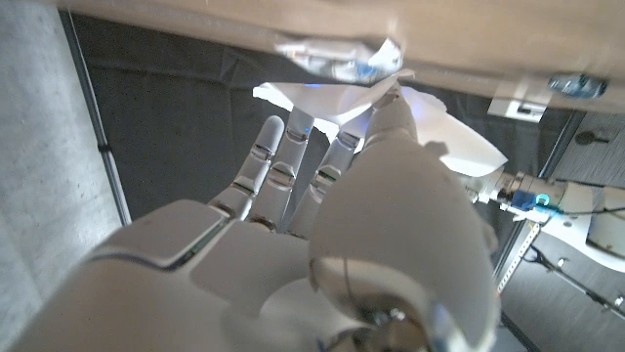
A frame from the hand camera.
Of the point at x=565, y=295 and the package at x=337, y=57, which is a longer way from the camera?
=> the point at x=565, y=295
Judging by depth only, is the point at x=388, y=56 nearer to the viewer than the point at x=78, y=92? Yes or no?
=> yes
Of the point at x=527, y=75 and the point at x=135, y=129, which one is farther from the camera?
=> the point at x=135, y=129
